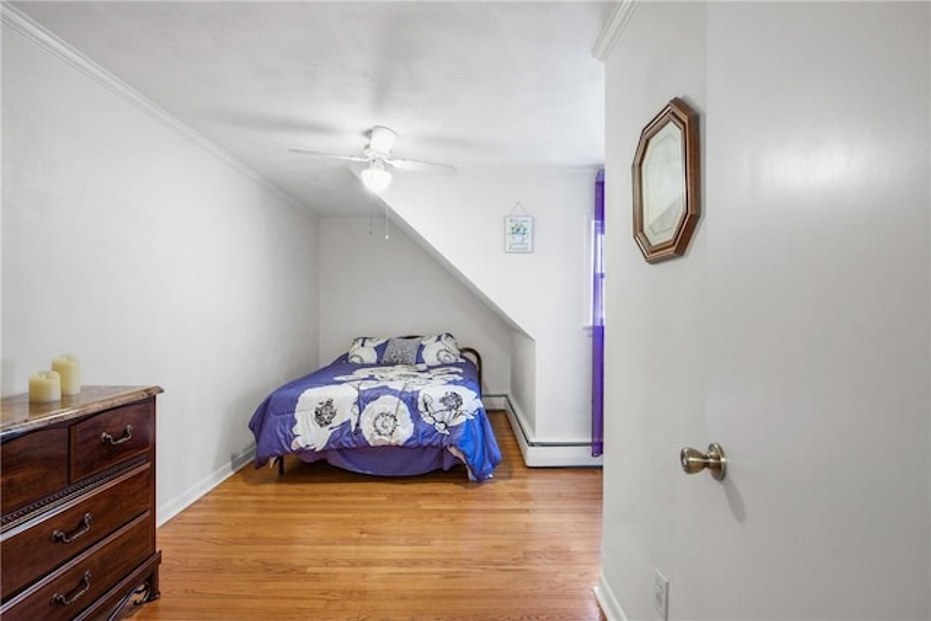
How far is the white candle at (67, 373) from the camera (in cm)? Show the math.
Edges: (62, 354), (73, 395)
Actual size ~ 15.5 cm
Size in pixels = sqrt((73 - 62)**2 + (395 - 354)**2) = 42 px
Focal length ~ 430 px
Depth = focal length * actual size / size in pixels = 430 * 15.5 / 42 = 158.7 cm
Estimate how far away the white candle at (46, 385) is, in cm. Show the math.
Edges: (45, 371), (45, 404)
Actual size ~ 11.2 cm
Size in pixels = 404 - 371 = 33 px
Depth = focal length * actual size / size in pixels = 430 * 11.2 / 33 = 145.9 cm
